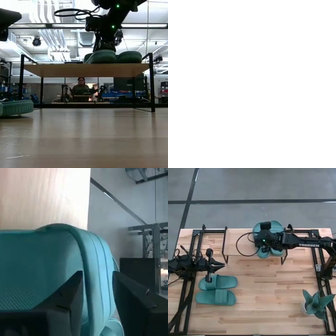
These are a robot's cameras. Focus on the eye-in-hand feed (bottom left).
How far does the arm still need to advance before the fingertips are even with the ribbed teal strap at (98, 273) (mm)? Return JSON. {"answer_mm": 12}
